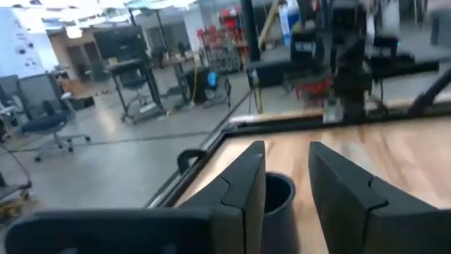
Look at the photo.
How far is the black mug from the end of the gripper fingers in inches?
roughly 9.5 inches
